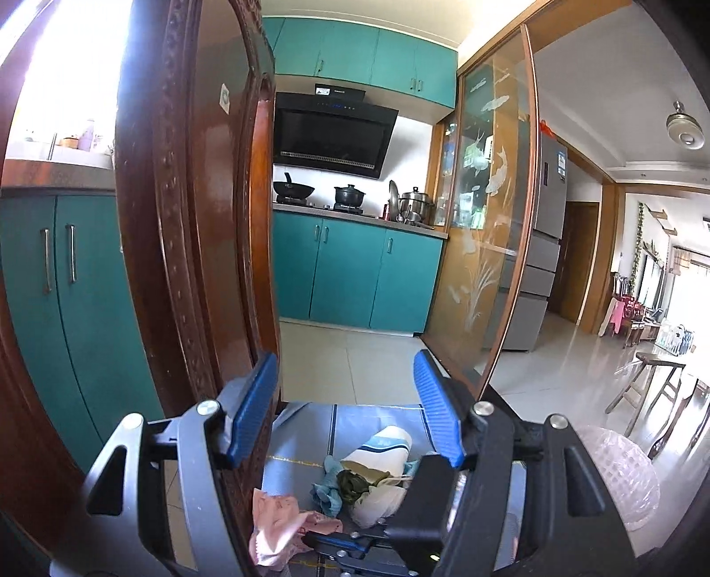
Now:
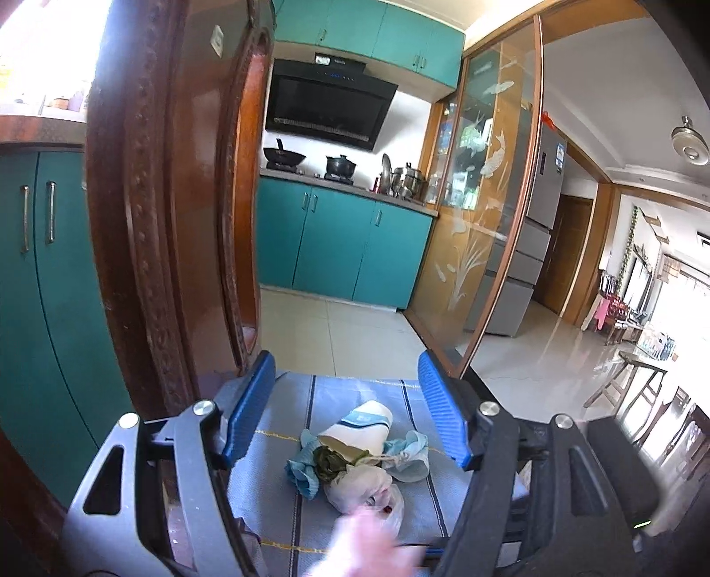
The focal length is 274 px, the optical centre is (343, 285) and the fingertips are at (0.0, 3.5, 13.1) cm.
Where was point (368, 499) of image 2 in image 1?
[390, 516]
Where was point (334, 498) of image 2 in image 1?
[358, 517]
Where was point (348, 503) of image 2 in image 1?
[370, 521]
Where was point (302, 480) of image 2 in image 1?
[326, 502]
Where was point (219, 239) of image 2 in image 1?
[240, 271]
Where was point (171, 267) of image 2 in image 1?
[200, 300]
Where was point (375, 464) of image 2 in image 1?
[396, 484]
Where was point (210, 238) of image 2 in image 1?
[232, 271]
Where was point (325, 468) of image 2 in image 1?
[349, 490]
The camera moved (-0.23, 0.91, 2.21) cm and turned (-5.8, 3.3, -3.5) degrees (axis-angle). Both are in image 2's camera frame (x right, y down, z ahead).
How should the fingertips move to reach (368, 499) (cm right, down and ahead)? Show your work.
Same point in image 1: (390, 516)
Lens distortion: too large to triangulate
Estimated depth ≈ 20.3 cm
Right of the camera ≈ 2.4 cm
Down from the camera ≈ 20.5 cm
From the fingertips = (right, down, depth) − fingertips = (2.4, 20.5, 20.3) − (0.0, 3.5, 13.1) = (2.4, 17.0, 7.2) cm
Would closing now pinch that exact spot? no
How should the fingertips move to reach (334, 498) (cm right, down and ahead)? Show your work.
Same point in image 1: (358, 517)
Lens distortion: too large to triangulate
Estimated depth ≈ 20.5 cm
Right of the camera ≈ -0.9 cm
Down from the camera ≈ 20.5 cm
From the fingertips = (right, down, depth) − fingertips = (-0.9, 20.5, 20.5) − (0.0, 3.5, 13.1) = (-0.9, 17.0, 7.4) cm
Would closing now pinch that exact spot? no
